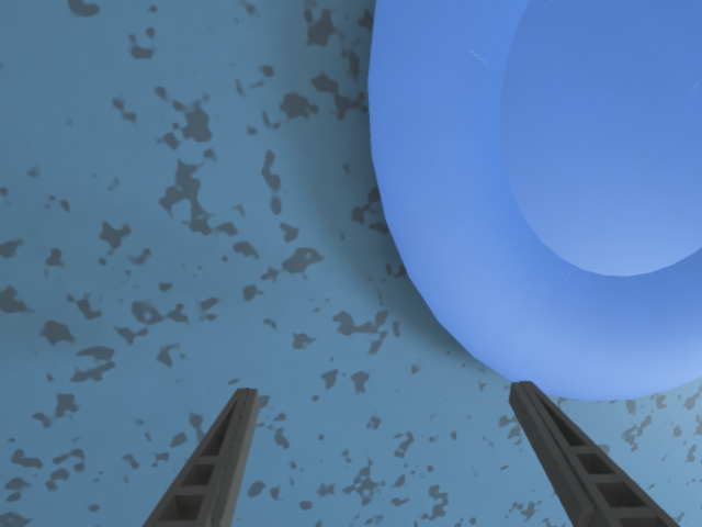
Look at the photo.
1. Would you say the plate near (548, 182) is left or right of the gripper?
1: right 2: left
1
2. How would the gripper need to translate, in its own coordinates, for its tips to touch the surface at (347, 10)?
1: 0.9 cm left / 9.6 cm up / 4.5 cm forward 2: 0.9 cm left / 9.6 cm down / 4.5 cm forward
1
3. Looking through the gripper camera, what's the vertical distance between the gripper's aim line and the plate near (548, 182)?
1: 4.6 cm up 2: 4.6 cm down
1
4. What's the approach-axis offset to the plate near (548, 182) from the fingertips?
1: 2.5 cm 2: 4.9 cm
2
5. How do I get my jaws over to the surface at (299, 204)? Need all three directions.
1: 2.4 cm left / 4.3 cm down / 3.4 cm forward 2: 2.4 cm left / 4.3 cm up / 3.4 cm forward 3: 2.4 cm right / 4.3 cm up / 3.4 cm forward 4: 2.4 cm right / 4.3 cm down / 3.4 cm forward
2
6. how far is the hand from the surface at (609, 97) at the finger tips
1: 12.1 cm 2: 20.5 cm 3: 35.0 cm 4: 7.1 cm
1
